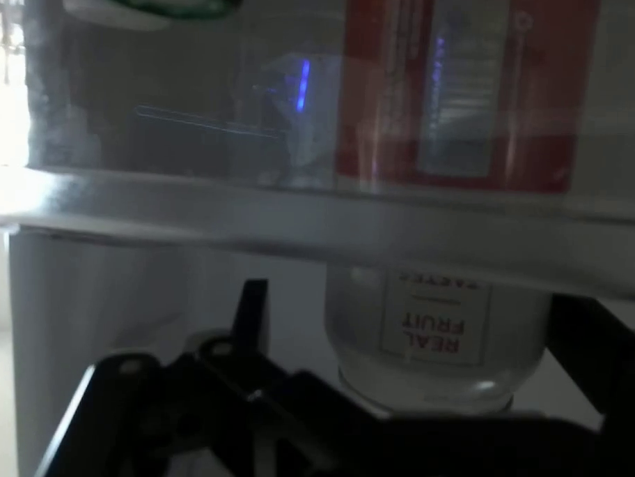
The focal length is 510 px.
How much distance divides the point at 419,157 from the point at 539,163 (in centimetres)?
3.0

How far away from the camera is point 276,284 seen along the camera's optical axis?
0.692 feet

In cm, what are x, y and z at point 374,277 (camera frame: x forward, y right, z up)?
(13.2, 1.5, -1.0)

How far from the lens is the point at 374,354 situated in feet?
0.441

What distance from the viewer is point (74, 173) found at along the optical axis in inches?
4.24

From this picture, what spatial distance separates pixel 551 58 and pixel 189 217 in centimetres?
9.6

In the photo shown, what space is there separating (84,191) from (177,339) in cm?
12.5

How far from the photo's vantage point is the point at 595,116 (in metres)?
0.192

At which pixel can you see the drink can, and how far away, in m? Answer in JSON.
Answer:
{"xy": [464, 93], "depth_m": 0.128}

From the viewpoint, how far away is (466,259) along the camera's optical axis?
0.092 metres

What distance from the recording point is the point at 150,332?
0.205 m

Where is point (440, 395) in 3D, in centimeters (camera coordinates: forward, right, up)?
(13.1, 3.1, -4.0)

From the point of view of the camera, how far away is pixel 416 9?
126 mm

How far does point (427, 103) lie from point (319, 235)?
0.054 m

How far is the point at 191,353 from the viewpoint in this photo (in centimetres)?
11.6

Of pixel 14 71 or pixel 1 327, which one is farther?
pixel 1 327

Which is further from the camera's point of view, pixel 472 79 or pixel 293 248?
pixel 472 79

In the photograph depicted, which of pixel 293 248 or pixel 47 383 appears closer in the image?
pixel 293 248
